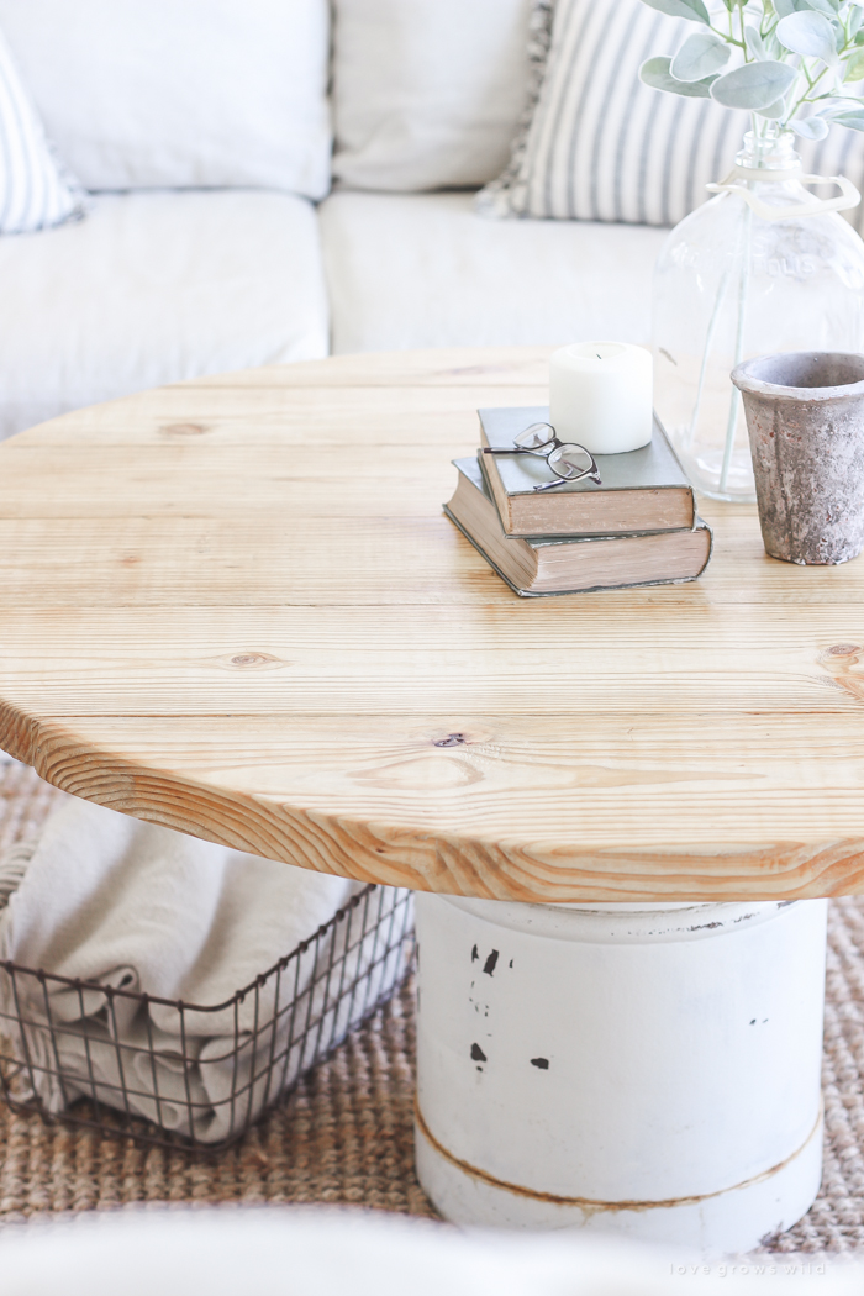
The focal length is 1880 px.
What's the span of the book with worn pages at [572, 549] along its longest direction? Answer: My estimate is 0.6 ft.
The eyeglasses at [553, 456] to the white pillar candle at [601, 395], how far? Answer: The distance is about 0.2 ft.
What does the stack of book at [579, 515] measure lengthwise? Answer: Maybe 0.6 ft.
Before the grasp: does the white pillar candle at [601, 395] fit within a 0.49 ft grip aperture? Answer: Yes
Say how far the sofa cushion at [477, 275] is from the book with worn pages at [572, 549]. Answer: I get 4.2 ft.
